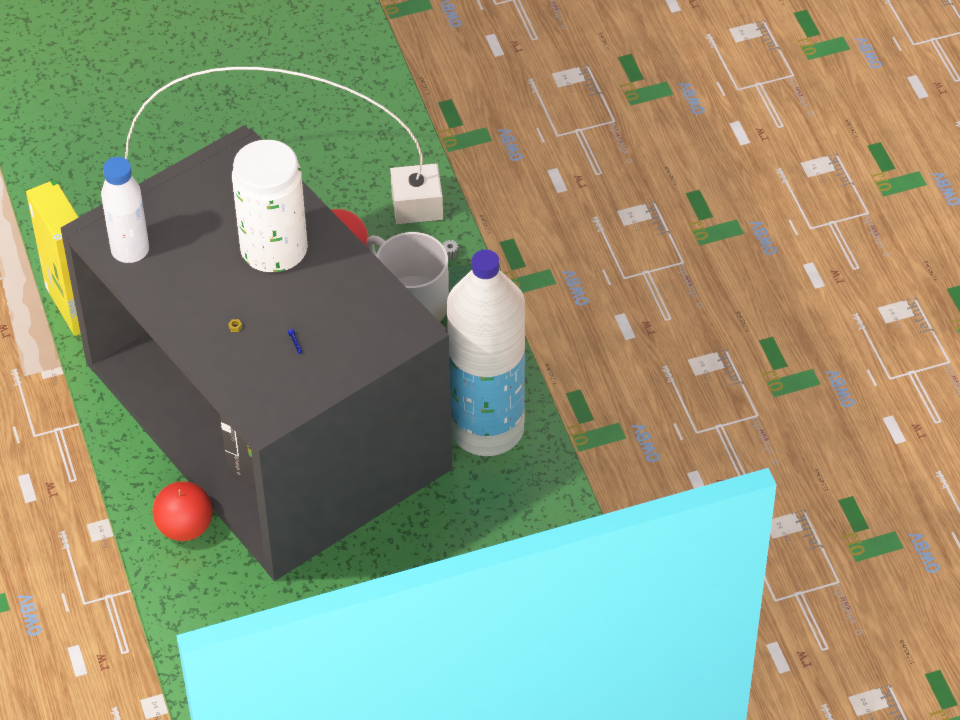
Measured from the camera, the bottle at [486, 358] is 10.7 ft away.
Ranking pixel [265, 666] and pixel [290, 288] by depth, the farther comes out as pixel [290, 288].
Measured in 3D, the distance from the bottle at [486, 358] to the jar at [269, 206] is 1.0 ft.
The jar at [269, 206] has a depth from the camera of 10.3 ft.
Along the camera's viewing axis, pixel [906, 278] is 15.3 ft out.
Of pixel [663, 442] and pixel [118, 251], the one in front from the camera's view is pixel [118, 251].
The vector from pixel [118, 251] to pixel [663, 442] has a length of 4.7 ft.
Seen from the camera, pixel [115, 221] lies at a depth of 10.5 ft.
